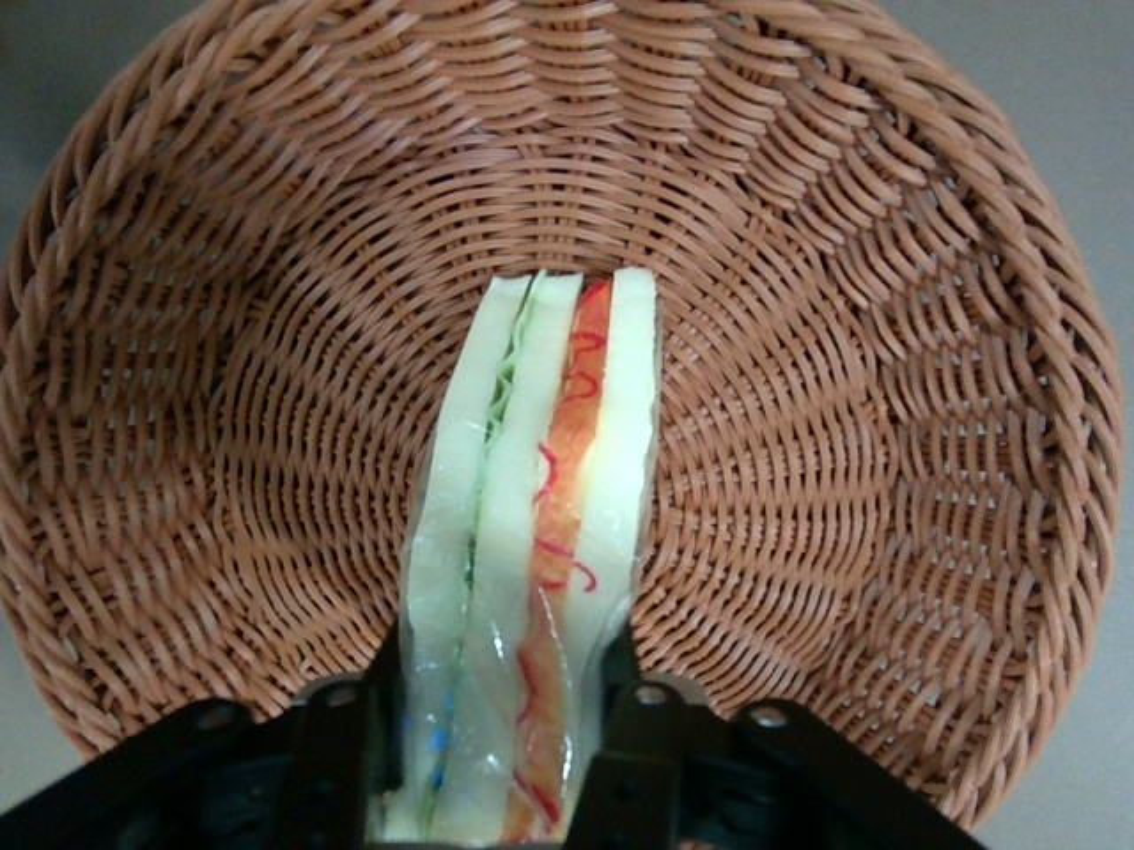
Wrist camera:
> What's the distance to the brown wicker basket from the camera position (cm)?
Approximately 20.6 cm
